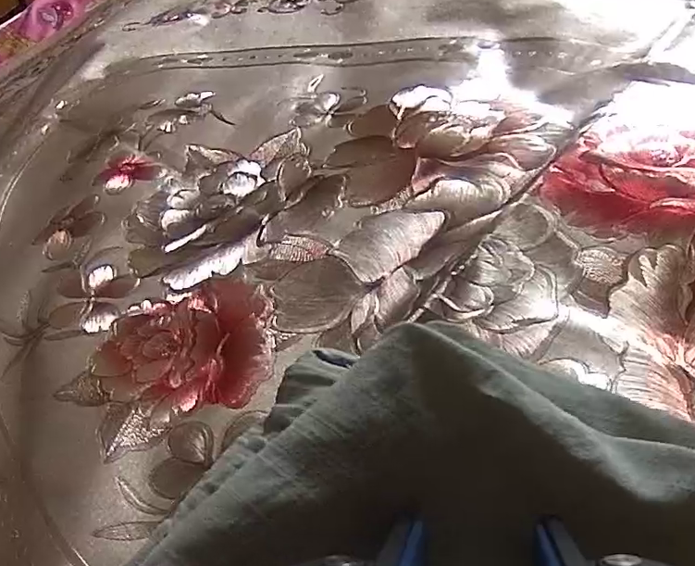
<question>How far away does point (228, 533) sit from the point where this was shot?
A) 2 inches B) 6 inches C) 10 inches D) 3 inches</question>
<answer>B) 6 inches</answer>
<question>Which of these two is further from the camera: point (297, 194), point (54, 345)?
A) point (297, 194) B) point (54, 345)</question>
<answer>A) point (297, 194)</answer>
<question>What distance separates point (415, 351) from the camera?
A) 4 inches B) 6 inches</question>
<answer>B) 6 inches</answer>
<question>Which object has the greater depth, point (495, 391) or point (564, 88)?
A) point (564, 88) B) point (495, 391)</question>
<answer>A) point (564, 88)</answer>
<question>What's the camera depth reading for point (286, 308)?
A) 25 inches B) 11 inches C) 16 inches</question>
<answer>B) 11 inches</answer>
